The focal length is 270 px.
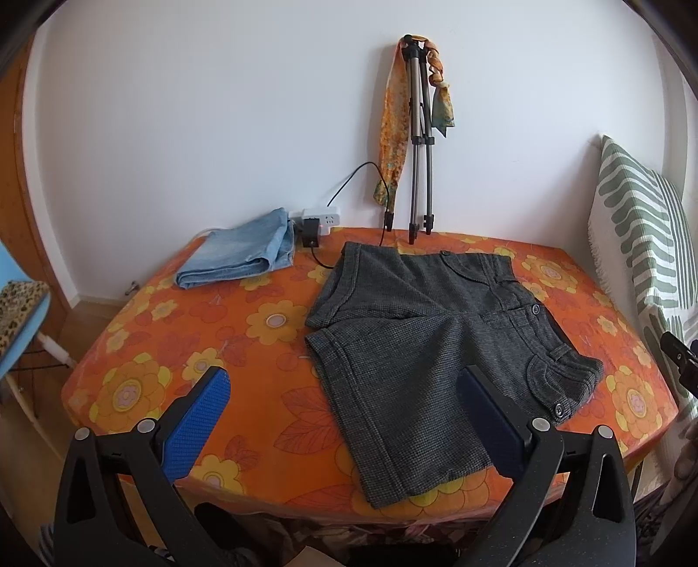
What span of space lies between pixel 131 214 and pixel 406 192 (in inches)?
37.51

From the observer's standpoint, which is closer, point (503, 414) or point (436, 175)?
point (503, 414)

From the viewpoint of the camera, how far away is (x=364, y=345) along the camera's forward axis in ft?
1.128

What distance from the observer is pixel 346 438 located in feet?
0.826

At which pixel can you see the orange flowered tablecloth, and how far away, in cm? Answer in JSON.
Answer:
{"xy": [183, 331], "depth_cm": 39.9}

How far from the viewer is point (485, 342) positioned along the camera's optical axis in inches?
12.90

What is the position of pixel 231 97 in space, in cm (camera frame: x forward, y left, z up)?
(52.1, 29.6, 50.0)

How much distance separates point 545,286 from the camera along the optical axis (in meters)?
0.483

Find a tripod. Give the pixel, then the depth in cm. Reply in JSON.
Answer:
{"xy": [419, 141], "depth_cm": 49.9}

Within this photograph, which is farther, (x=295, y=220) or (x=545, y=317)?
(x=295, y=220)

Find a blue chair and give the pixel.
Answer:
[30, 329]

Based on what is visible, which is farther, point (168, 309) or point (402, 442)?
point (168, 309)

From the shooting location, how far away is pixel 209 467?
215 millimetres

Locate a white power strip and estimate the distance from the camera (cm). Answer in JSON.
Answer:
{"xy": [320, 215], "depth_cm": 63.2}

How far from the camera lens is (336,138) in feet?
1.924

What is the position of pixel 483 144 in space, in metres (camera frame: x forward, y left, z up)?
(0.545, -0.352, 0.369)

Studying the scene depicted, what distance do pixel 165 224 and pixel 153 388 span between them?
0.673 metres

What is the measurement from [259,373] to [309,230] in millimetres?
372

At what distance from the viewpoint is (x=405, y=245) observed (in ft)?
2.067

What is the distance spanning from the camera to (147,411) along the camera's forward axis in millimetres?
265

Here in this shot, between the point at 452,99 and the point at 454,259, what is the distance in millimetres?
400
